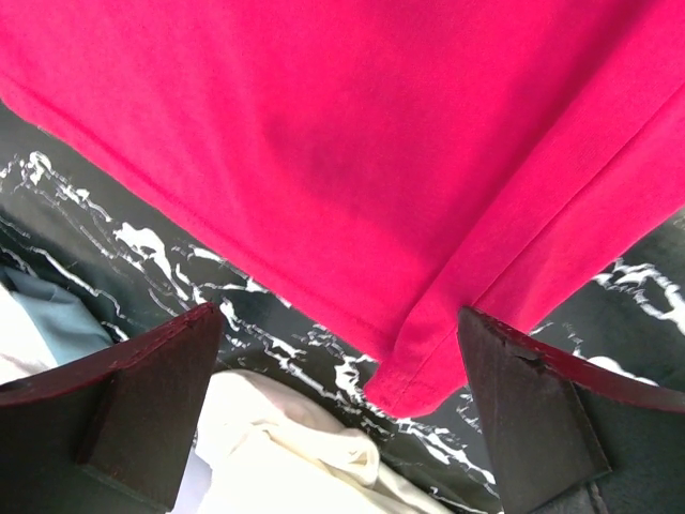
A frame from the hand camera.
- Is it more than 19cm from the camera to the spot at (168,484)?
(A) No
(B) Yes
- (A) No
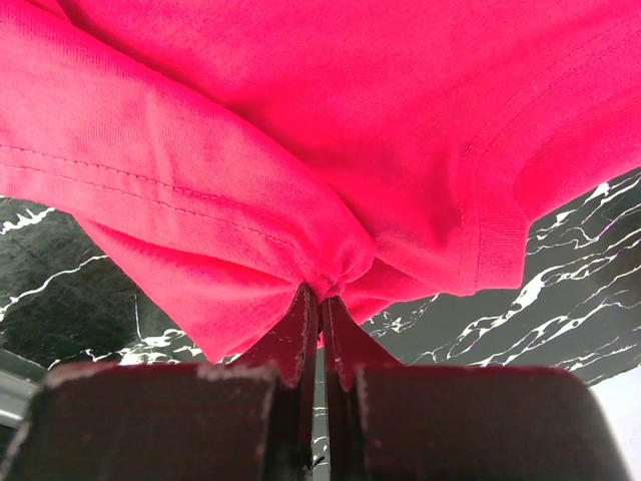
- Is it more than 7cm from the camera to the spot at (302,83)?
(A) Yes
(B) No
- (A) Yes
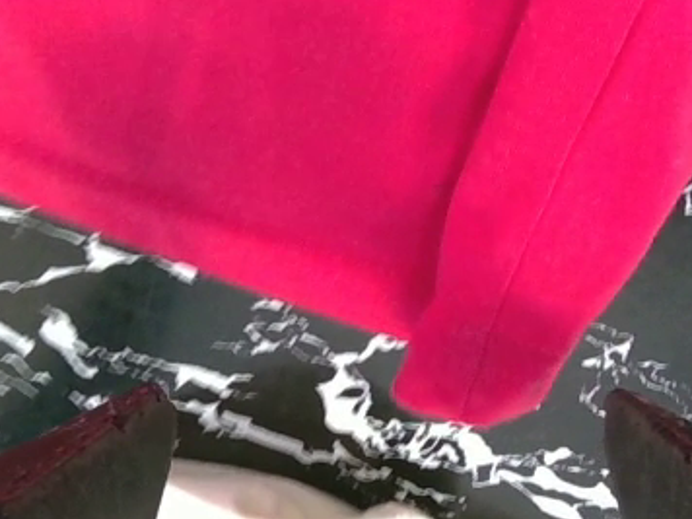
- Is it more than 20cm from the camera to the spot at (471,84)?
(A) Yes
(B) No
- (B) No
